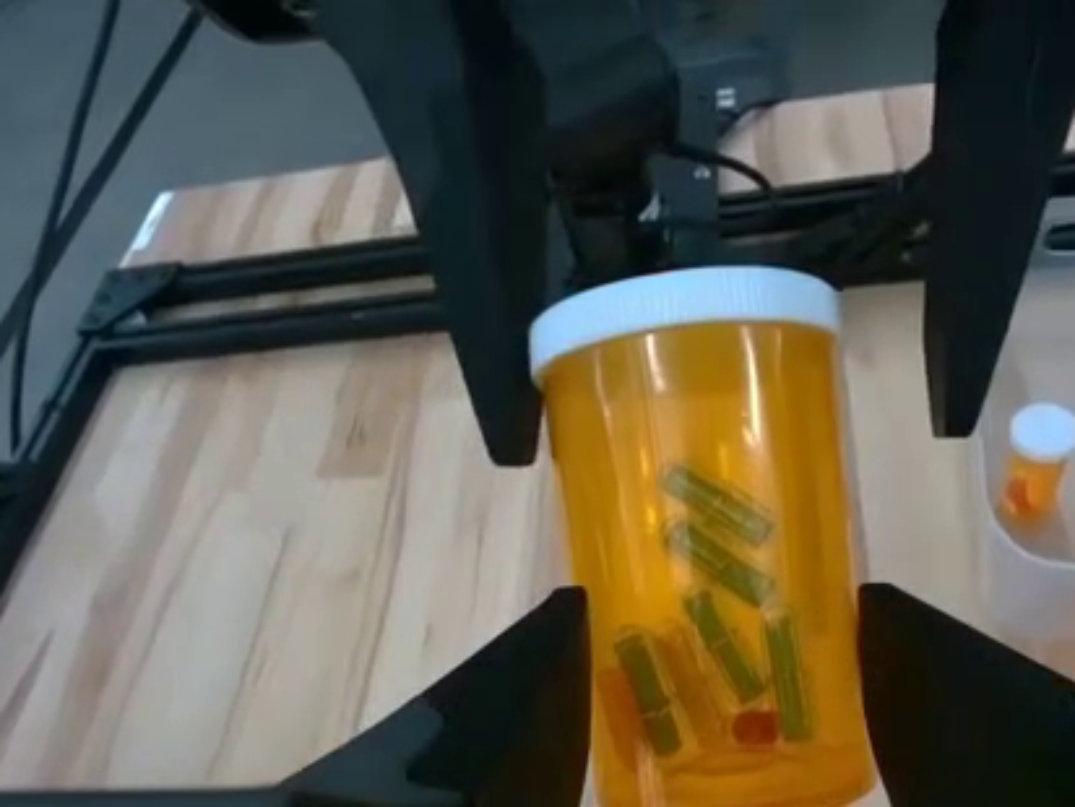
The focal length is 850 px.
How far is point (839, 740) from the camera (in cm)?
10.3
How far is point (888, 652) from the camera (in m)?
0.092
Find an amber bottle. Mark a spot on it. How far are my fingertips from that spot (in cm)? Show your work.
Where the fingertips would meet: pixel (721, 625), depth ~ 11.0 cm
Amber bottle: pixel (709, 587), depth ~ 10.0 cm
Forward = object depth - fingertip depth = 10.0 - 11.0 = -1.0 cm
Right of the fingertips ~ -0.2 cm
Down from the fingertips ~ -0.6 cm
Distance = sqrt(forward**2 + right**2 + down**2) = sqrt((-1.0)**2 + (-0.2)**2 + (-0.6)**2) = 1.2 cm
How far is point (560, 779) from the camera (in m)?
0.083
